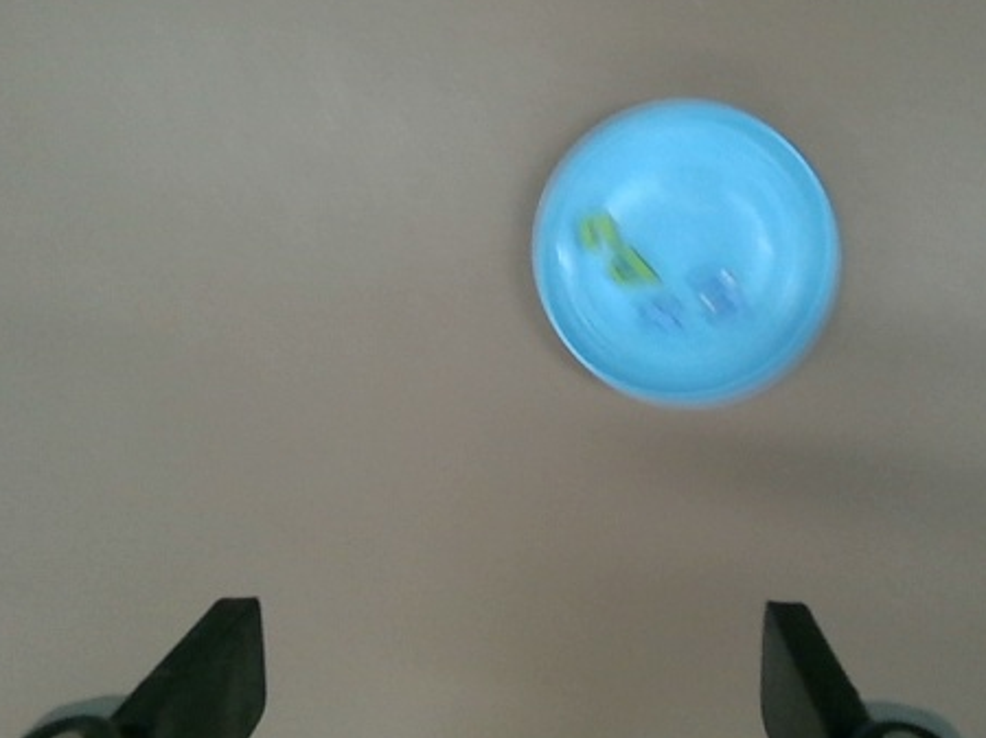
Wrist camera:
**Question:** Determine the physical width of the blue plate.
A) 12.0cm B) 20.9cm C) 63.4cm D) 36.4cm
**Answer:** B

